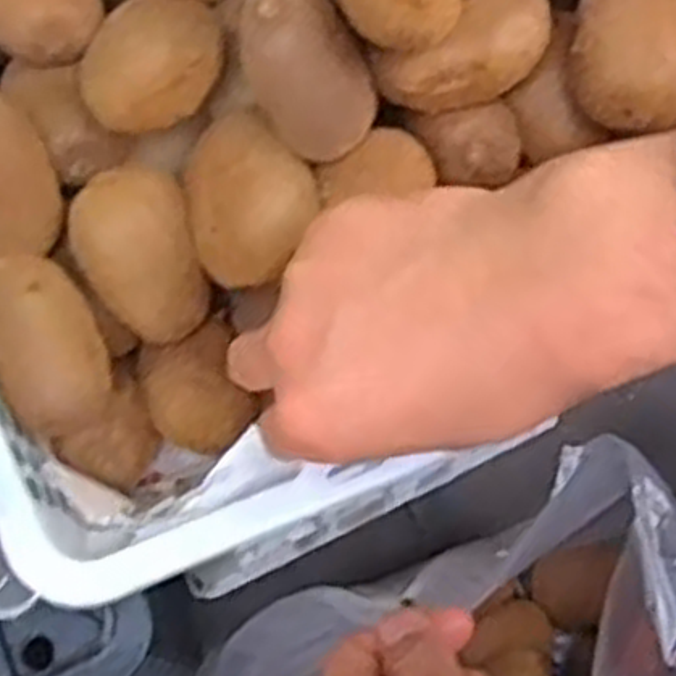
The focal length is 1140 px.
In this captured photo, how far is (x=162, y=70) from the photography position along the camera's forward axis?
401 millimetres

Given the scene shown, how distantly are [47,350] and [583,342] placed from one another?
0.198 m

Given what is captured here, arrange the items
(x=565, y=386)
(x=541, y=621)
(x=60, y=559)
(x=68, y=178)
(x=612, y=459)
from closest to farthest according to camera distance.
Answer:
1. (x=565, y=386)
2. (x=60, y=559)
3. (x=68, y=178)
4. (x=612, y=459)
5. (x=541, y=621)

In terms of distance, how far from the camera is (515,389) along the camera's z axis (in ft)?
1.015

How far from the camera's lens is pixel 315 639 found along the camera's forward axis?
652mm

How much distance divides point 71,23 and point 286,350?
163 millimetres

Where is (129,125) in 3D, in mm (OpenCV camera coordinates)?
(-76, -78, 411)

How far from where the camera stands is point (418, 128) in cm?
43.2

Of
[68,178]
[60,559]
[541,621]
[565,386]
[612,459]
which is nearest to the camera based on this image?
[565,386]

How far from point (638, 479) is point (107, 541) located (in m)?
0.260

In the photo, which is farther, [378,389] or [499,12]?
[499,12]

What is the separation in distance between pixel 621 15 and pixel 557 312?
0.156m

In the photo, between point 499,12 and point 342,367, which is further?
point 499,12

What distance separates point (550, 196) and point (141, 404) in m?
0.206

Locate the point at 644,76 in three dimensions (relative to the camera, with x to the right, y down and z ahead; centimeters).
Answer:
(10.8, -9.2, 39.9)

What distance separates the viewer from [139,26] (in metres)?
0.398

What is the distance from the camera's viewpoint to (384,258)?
32.7 cm

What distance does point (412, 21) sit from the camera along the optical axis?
36.9 centimetres

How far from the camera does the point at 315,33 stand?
1.278 feet

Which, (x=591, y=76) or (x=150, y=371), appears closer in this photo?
(x=591, y=76)

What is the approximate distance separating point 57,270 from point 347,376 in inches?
5.59

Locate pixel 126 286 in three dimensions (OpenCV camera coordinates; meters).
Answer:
(-0.077, -0.019, 0.415)

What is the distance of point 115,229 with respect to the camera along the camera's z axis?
0.408m
